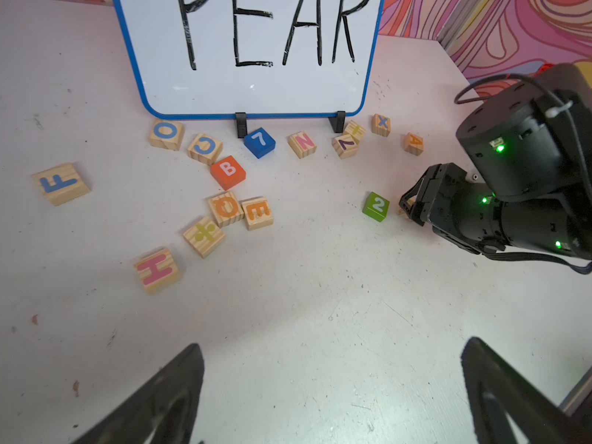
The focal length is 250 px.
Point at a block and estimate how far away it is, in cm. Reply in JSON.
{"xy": [61, 185], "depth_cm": 23.3}
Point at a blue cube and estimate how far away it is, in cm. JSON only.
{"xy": [259, 141], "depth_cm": 32.7}
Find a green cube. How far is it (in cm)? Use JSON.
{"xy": [374, 210], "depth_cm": 33.9}
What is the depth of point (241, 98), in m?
0.318
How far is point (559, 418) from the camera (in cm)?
5.8
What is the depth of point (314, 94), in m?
0.355
